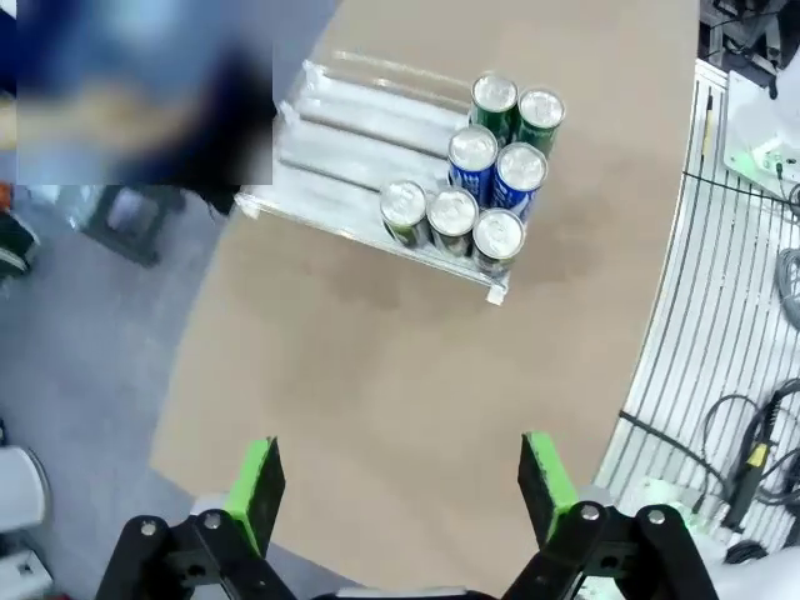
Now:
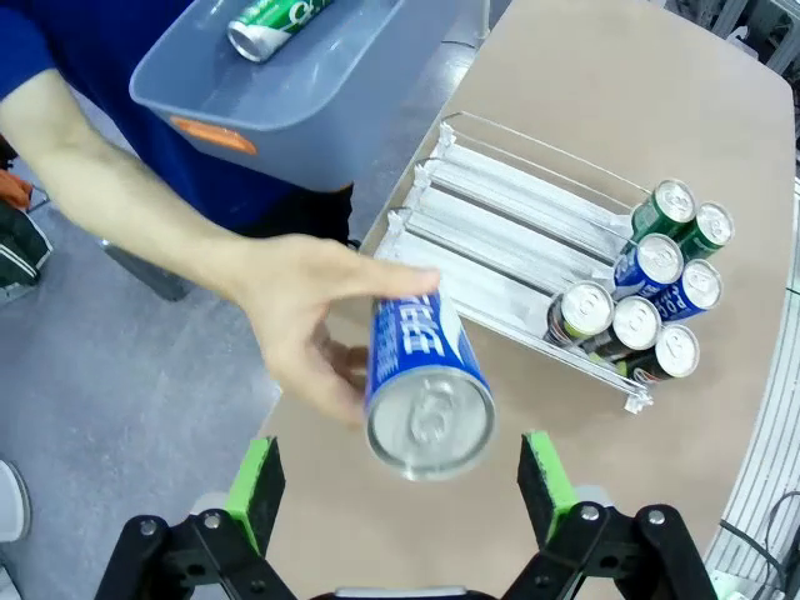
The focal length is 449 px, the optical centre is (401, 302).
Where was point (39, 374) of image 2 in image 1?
[40, 359]
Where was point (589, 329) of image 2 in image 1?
[404, 222]
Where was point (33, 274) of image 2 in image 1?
[22, 267]
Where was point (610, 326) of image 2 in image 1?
[425, 217]
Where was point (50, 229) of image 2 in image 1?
[33, 221]
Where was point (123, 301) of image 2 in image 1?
[105, 277]
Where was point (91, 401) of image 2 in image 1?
[88, 375]
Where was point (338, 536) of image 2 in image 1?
[243, 437]
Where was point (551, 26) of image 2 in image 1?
out of view
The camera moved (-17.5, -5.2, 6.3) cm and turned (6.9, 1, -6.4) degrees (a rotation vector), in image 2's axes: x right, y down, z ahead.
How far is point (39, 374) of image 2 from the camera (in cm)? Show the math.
Match in image 1: (40, 359)
Lens distortion: too large to triangulate
Depth by eye ~ 150.7 cm
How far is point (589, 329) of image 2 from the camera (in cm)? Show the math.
Match in image 1: (404, 222)
Lens distortion: too large to triangulate
Depth by eye ~ 39.6 cm
